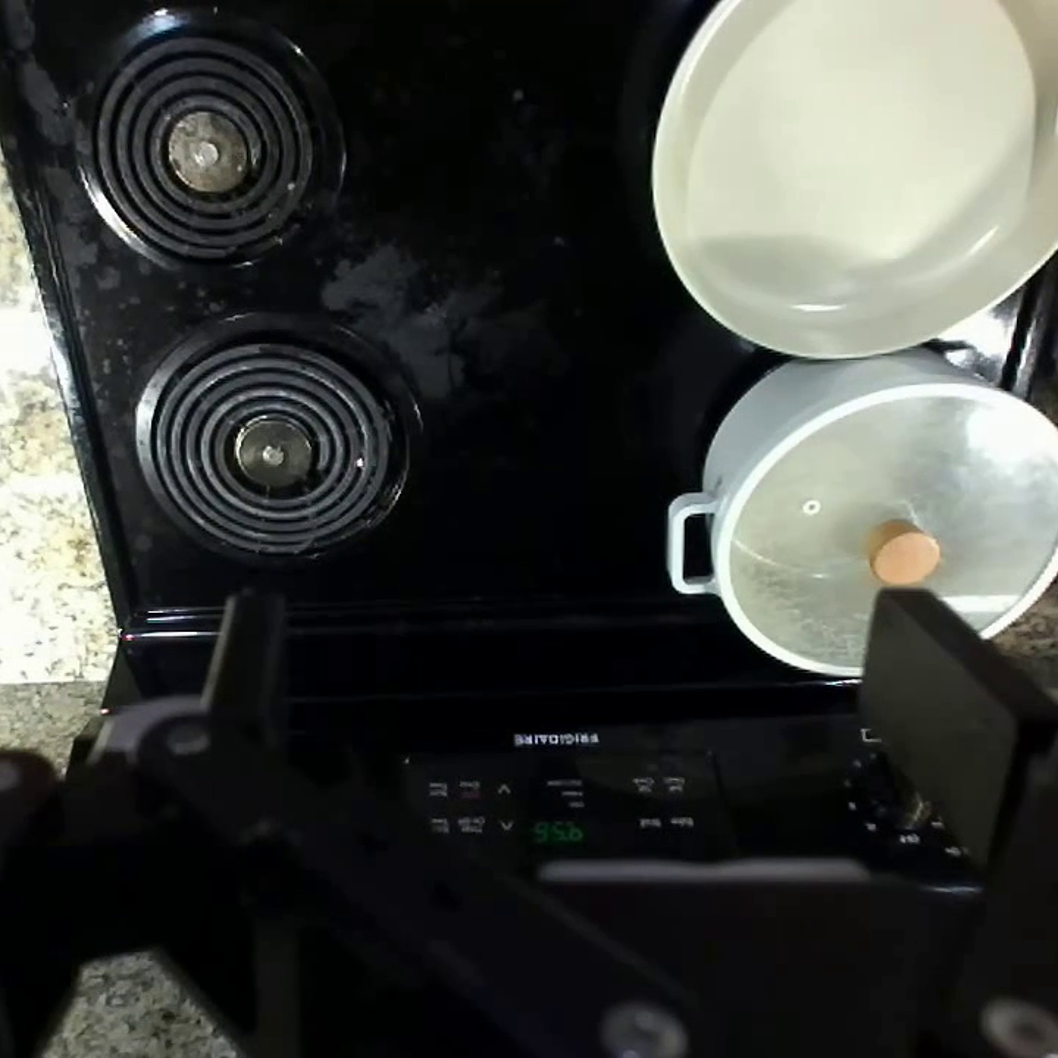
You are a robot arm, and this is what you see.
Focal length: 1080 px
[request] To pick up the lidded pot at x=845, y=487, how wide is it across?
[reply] 24.3 centimetres
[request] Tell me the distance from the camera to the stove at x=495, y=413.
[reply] 73.6 centimetres
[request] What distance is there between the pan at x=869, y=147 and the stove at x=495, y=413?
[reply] 27.5 centimetres
